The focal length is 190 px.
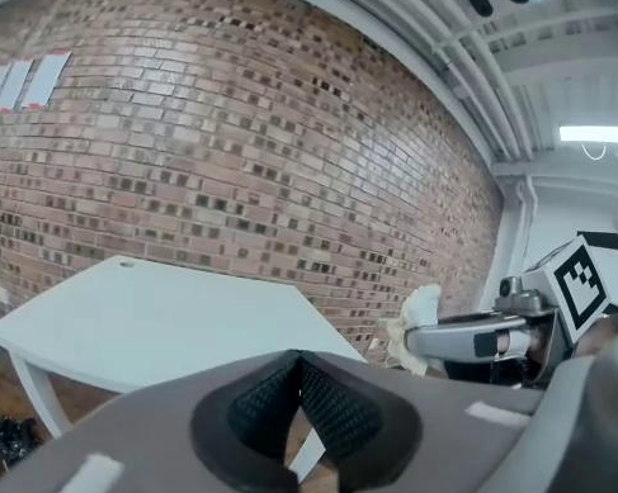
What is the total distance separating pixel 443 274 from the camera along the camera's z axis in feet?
5.046

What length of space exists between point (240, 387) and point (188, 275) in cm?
72.4

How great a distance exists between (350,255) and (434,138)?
3.819 feet

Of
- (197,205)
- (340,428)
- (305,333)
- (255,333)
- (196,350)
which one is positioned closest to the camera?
(340,428)

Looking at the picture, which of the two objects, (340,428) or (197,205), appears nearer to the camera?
(340,428)

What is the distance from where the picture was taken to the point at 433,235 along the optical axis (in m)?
1.368

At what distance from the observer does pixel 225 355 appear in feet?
1.053

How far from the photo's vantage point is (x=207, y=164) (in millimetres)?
685

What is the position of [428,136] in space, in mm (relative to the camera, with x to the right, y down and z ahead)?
(887, -820, 1203)

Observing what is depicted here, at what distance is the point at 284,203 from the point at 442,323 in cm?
77.1

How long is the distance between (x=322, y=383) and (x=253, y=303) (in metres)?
0.563

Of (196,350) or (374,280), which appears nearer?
(196,350)

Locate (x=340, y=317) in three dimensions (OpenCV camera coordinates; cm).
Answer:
(19.4, 42.6, 110.0)

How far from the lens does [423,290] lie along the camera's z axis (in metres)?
0.168

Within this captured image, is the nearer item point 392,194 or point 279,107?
point 279,107

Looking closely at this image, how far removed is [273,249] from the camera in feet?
2.828

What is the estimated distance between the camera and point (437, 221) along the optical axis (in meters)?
1.364

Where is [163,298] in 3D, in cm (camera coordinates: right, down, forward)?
(-39.8, 14.0, 43.0)

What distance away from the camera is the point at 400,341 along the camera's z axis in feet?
0.528

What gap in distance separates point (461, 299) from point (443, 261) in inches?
32.20

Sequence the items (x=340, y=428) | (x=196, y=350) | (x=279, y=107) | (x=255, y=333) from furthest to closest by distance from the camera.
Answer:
(x=279, y=107)
(x=255, y=333)
(x=196, y=350)
(x=340, y=428)

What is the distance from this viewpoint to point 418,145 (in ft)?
3.817

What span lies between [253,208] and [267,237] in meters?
0.143
